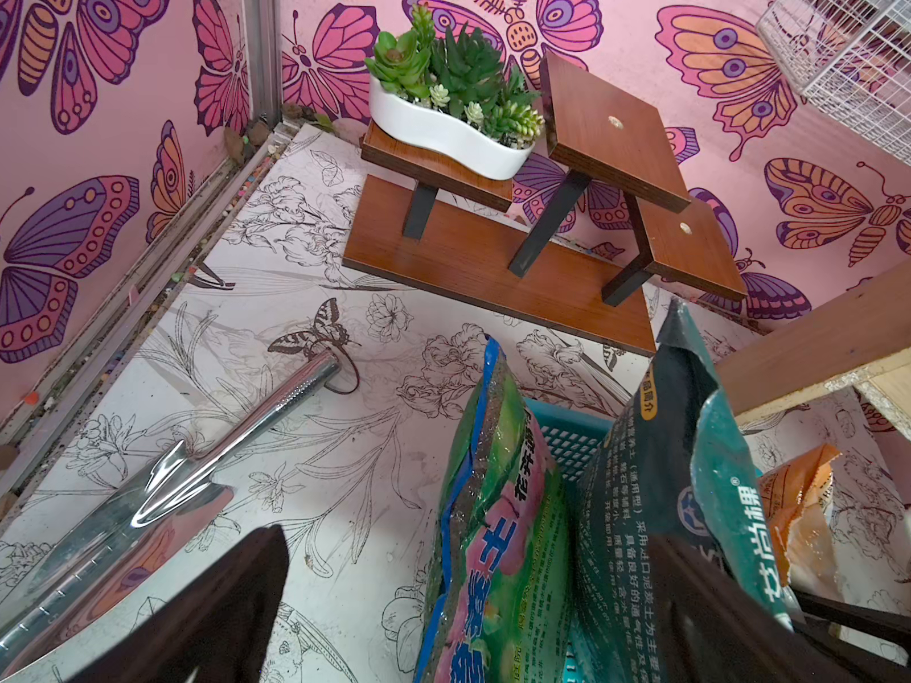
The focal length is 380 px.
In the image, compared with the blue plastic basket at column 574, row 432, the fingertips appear lower.
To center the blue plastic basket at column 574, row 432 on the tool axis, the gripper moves 3.7in right and 5.5in down.
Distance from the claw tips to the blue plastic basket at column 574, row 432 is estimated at 10.5in.
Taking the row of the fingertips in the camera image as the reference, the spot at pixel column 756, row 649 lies below it.
